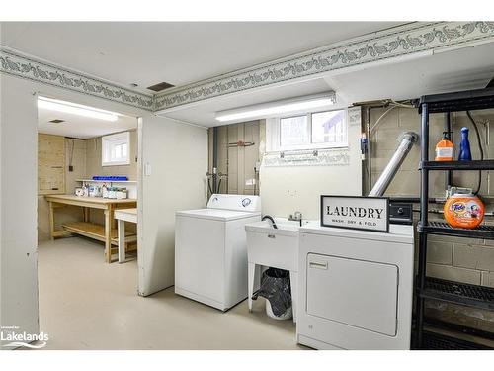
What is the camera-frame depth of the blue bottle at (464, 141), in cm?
170.0
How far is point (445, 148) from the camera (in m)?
1.667
